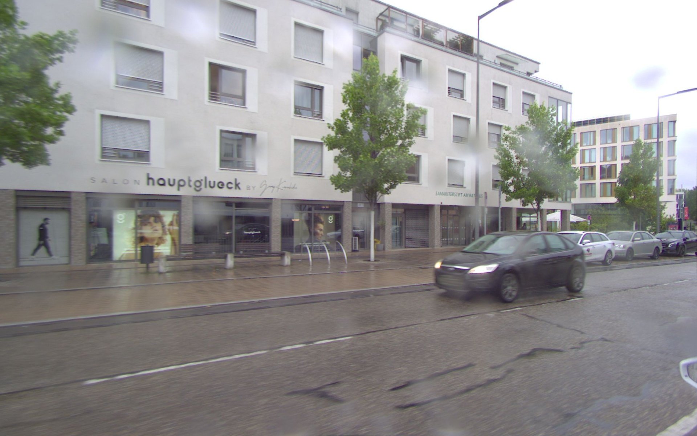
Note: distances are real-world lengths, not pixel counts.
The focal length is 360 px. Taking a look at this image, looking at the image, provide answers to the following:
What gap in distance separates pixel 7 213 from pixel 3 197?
1.90 ft

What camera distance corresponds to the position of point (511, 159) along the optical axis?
28.5 metres

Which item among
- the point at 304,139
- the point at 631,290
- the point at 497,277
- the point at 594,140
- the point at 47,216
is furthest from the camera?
the point at 594,140

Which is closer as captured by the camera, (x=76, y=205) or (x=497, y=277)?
(x=497, y=277)

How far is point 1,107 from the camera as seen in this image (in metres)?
10.2

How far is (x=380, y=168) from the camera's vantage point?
585 inches

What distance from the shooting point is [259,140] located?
18.0 m

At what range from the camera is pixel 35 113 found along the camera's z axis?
936cm

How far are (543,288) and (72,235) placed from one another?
16.7 metres

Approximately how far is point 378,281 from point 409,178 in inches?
571

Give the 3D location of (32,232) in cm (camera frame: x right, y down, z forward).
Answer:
(-1228, 43, 1376)

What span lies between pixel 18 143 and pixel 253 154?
29.6ft

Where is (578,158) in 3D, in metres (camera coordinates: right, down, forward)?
(45.47, -12.01, 71.45)

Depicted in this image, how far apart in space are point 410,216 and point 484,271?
54.4ft

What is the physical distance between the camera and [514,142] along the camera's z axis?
23.7 meters

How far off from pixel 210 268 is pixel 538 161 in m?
20.3

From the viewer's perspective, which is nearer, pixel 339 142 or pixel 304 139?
pixel 339 142

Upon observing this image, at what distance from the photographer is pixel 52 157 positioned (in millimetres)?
13837

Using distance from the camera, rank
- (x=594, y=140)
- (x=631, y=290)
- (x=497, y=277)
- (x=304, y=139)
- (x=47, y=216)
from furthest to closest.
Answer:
(x=594, y=140) > (x=304, y=139) > (x=47, y=216) > (x=631, y=290) > (x=497, y=277)

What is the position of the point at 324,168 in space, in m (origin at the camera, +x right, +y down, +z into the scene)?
(-1.50, -2.80, 19.94)

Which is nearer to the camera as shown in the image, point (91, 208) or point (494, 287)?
point (494, 287)

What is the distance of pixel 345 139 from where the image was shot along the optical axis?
14604 millimetres

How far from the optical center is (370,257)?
16498 millimetres
